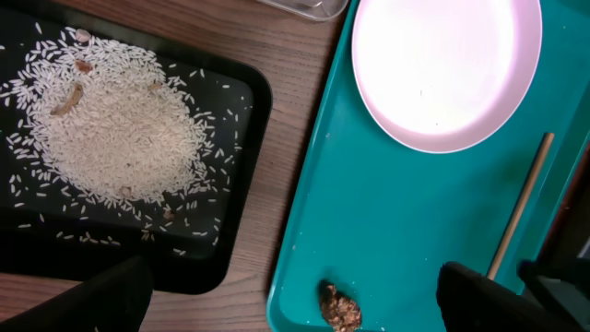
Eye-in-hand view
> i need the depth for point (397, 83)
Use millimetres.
I'd estimate 274 millimetres.
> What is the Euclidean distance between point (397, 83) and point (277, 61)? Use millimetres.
My estimate is 111 millimetres.
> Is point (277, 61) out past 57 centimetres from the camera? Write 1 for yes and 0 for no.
0
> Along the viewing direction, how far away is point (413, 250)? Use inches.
Around 12.7 inches.
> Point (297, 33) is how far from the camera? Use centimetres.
It's roughly 25.3 centimetres from the lens.
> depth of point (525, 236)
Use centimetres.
The camera is 35.1 centimetres from point (525, 236).
